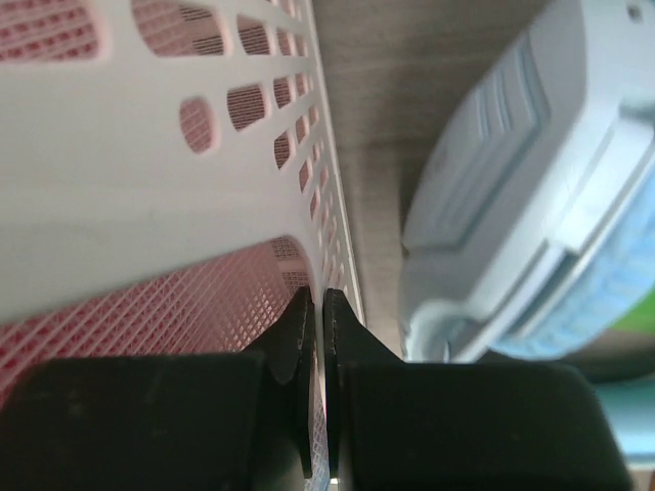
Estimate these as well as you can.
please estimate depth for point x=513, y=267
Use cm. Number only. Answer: 10.7
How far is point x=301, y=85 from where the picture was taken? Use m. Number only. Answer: 0.138
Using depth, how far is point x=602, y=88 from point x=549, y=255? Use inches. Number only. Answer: 1.6
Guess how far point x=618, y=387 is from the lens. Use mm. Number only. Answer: 211
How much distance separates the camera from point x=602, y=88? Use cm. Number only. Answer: 8.8
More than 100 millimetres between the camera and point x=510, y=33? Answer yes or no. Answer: yes
